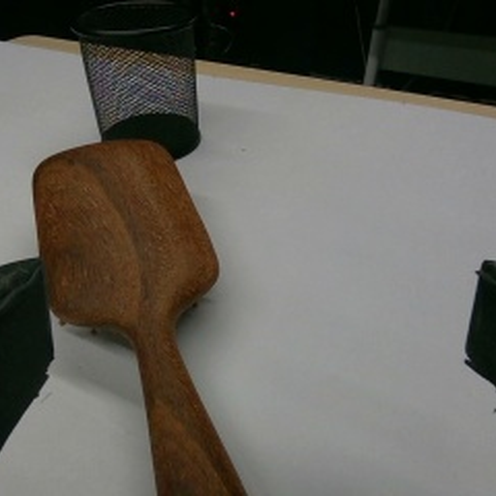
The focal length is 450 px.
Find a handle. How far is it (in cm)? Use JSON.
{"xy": [193, 466], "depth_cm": 14.7}
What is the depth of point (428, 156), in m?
0.346
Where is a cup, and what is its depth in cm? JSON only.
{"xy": [135, 36], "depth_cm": 28.4}
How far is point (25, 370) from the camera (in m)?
0.076
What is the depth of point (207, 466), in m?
0.147
